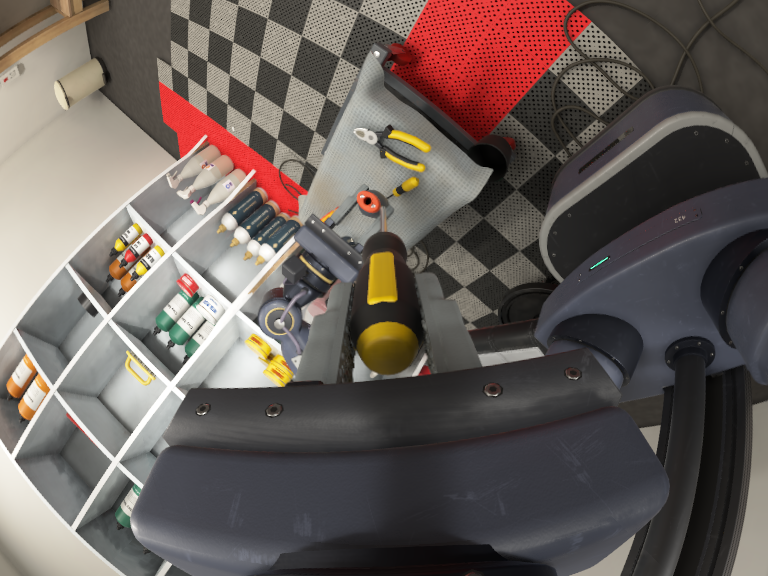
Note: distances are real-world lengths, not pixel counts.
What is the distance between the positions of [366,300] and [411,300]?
0.018 meters

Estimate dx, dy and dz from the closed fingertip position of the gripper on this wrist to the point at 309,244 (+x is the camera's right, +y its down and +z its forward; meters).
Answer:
(-0.109, -0.067, 0.300)

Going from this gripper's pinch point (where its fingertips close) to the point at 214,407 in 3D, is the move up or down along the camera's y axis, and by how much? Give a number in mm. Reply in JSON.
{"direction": "down", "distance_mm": 27}

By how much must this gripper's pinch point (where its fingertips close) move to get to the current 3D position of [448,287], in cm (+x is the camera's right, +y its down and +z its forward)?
(24.5, -0.5, 107.2)

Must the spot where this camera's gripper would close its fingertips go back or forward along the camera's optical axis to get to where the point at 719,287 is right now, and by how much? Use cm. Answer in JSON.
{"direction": "forward", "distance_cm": 6.1}

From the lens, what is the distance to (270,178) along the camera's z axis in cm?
131.7

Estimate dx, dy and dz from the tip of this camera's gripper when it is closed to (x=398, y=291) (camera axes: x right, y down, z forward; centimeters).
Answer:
(0.5, -0.2, -2.9)

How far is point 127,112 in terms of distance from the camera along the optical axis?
1.597 m

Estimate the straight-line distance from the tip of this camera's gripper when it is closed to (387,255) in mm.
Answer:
21

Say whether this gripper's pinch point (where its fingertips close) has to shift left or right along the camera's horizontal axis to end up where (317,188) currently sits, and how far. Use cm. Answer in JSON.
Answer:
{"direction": "left", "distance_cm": 14.3}

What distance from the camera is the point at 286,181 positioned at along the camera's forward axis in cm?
127.5

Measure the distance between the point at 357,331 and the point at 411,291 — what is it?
0.032 m

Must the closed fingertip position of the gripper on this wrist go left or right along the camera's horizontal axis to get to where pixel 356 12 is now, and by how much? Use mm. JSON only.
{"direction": "left", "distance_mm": 69}

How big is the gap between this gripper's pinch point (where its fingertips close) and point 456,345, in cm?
6.6

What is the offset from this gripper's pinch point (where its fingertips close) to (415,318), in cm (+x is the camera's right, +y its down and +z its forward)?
(1.1, 0.8, -3.6)

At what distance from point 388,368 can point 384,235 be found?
0.345 feet

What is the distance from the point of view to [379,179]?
1.845ft

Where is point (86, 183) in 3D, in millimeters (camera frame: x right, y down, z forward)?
(-1853, -651, 1368)

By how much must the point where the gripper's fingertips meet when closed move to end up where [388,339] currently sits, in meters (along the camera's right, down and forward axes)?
(0.001, 0.015, -0.047)

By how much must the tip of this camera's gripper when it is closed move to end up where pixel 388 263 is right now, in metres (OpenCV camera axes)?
(0.001, -0.015, -0.006)
